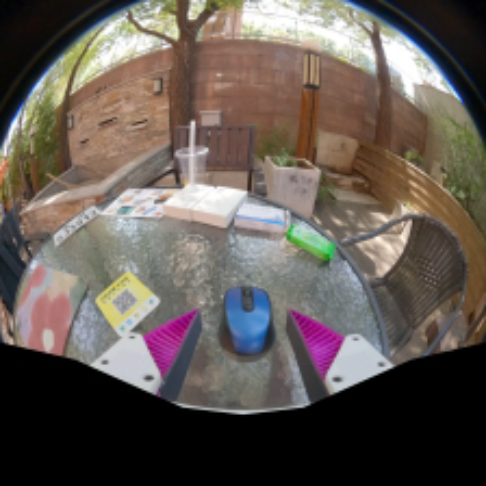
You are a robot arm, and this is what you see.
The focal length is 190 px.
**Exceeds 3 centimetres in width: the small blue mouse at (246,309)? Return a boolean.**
true

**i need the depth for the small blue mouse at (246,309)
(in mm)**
201

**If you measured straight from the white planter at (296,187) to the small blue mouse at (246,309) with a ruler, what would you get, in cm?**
151.3

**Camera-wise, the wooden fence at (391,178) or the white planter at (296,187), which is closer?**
white planter

